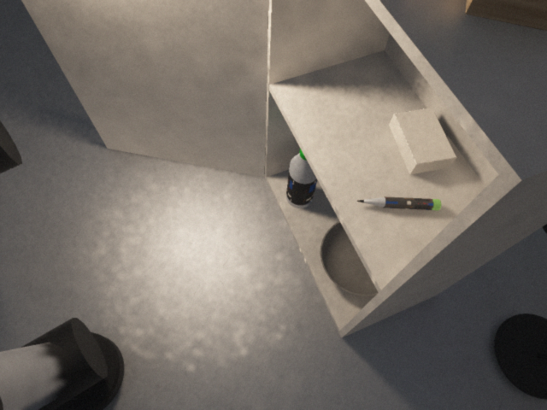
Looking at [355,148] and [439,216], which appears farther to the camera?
[355,148]

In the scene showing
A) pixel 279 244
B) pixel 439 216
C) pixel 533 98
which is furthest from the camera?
pixel 279 244

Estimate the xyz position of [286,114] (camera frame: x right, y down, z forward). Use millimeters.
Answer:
(21, -144, 644)

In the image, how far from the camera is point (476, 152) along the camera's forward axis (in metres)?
0.589

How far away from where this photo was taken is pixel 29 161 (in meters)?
0.952

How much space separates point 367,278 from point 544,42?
59.4cm

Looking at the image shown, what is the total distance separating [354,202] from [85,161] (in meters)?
0.681

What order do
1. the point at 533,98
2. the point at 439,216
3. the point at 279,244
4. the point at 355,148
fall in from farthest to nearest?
1. the point at 279,244
2. the point at 355,148
3. the point at 439,216
4. the point at 533,98

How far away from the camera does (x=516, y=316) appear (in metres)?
0.808

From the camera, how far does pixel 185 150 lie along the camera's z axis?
912mm

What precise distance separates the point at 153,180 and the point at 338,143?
492 mm

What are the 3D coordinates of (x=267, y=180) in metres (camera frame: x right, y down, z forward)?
(-0.015, -0.056, 0.943)

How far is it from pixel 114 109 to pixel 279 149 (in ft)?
1.131

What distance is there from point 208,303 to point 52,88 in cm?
70.6

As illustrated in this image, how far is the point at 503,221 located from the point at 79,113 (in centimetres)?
98.4

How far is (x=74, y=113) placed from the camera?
1018 mm

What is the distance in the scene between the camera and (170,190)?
92.9 cm

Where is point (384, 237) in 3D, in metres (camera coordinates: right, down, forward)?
(0.150, 0.045, 0.554)

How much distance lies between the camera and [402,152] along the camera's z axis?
60.9cm

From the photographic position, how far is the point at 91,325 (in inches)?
31.09

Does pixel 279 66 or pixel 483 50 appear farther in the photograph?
pixel 279 66

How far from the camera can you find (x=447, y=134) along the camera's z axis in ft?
2.082

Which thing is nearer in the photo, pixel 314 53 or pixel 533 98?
pixel 533 98
